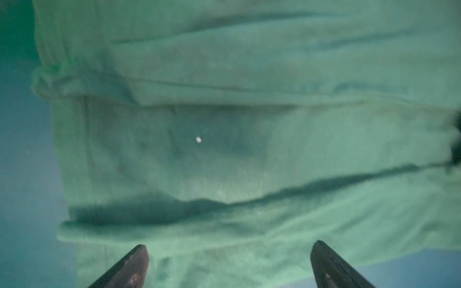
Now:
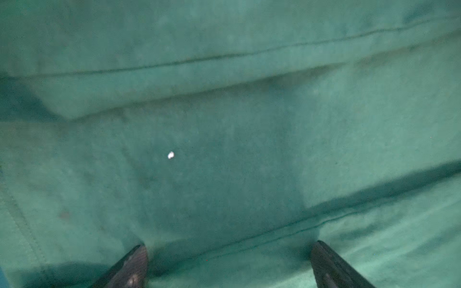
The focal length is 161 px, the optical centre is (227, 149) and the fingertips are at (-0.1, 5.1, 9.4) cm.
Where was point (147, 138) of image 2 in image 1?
[185, 126]
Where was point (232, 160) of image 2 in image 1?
[234, 150]
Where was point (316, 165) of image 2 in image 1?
[283, 161]
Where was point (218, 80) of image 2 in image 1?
[236, 101]
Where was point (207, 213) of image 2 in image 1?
[213, 182]
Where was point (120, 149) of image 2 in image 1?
[167, 130]
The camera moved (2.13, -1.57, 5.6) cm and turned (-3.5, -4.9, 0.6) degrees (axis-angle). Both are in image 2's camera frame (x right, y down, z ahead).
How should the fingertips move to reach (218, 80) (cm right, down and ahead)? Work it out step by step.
Same point in image 1: (236, 101)
Lens distortion: small
Corrected for the turn = (236, 101) rotated by (3.5, 4.9, -0.6) degrees = (250, 89)
Parallax in x = 250 - 218 = 32 px
Pixels from centre = 250 - 227 = 23 px
Depth = (focal length * move right - pixels from centre * move ahead) / parallax = (161 * 2.13 - 23 * 5.6) / 32 = (342.93 - 128.8) / 32 = 214.13 / 32 = 6.7 cm
Right of the camera: about -0.4 cm
Down from the camera: about -2.7 cm
From the fingertips = (right, down, depth) - fingertips = (-0.4, -2.7, 6.7) - (-0.1, 5.1, 9.4) = (-0.3, -7.8, -2.7) cm
Is that point where the fingertips would close? no
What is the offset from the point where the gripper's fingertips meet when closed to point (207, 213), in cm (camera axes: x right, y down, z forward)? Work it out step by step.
Same point in image 1: (213, 182)
Lens distortion: small
Corrected for the turn = (213, 182) rotated by (3.5, 4.9, -0.6) degrees = (227, 172)
Parallax in y = 172 - 213 = -41 px
Pixels from centre = 172 - 149 = 23 px
Depth = (focal length * move down - pixels from centre * move ahead) / parallax = (161 * (-1.57) - 23 * 5.6) / (-41) = (-252.77 - 128.8) / (-41) = -381.57 / (-41) = 9.3 cm
Right of the camera: about -1.1 cm
Down from the camera: about 3.4 cm
From the fingertips = (right, down, depth) - fingertips = (-1.1, 3.4, 9.3) - (-0.1, 5.1, 9.4) = (-1.0, -1.7, -0.1) cm
Is that point where the fingertips would close? maybe
